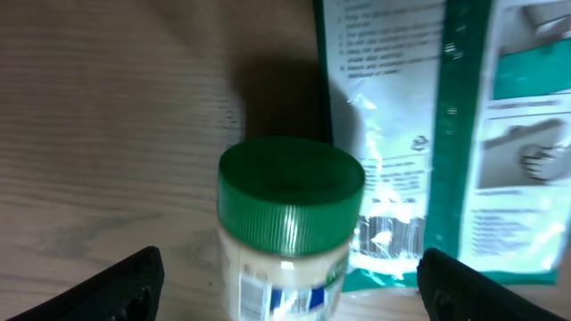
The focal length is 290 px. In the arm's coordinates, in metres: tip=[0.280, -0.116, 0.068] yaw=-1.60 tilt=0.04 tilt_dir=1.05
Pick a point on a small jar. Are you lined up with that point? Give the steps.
Small jar: pixel (285, 241)
Spot straight below the gripper: (286, 235)
Error right in the picture ≈ -0.001 m
Error up in the picture ≈ -0.002 m
Picture right, in the arm's axes = (cos(yaw), sin(yaw)) = (cos(-1.60), sin(-1.60)) = (-0.029, -1.000)
Picture up, in the arm's axes = (-sin(yaw), cos(yaw)) = (1.000, -0.029)
Move = error right × picture right + error up × picture up = -0.001 × (-0.029, -1.000) + (-0.002) × (1.000, -0.029) = (-0.002, 0.001) m
Target = tip + move = (0.280, -0.116) + (-0.002, 0.001) = (0.278, -0.115) m
Distance to move = √((-0.002)² + 0.001²) = 0.002 m
Lined up (within 0.02 m)? 0.002 < 0.02, so yes
